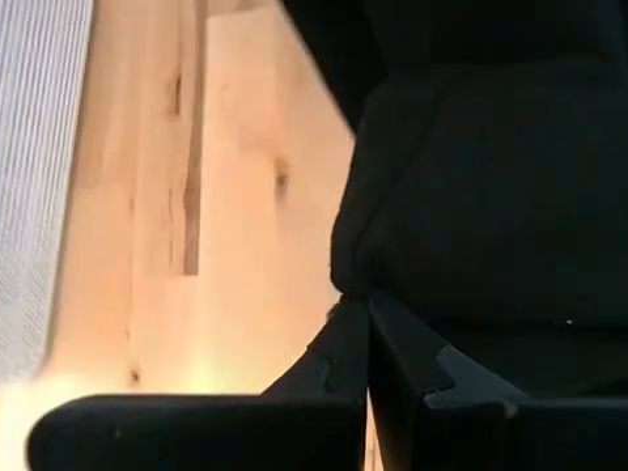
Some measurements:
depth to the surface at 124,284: 10.5in
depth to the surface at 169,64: 11.2in
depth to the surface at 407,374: 2.6in
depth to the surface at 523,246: 5.0in
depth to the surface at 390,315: 3.5in
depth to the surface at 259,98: 10.5in
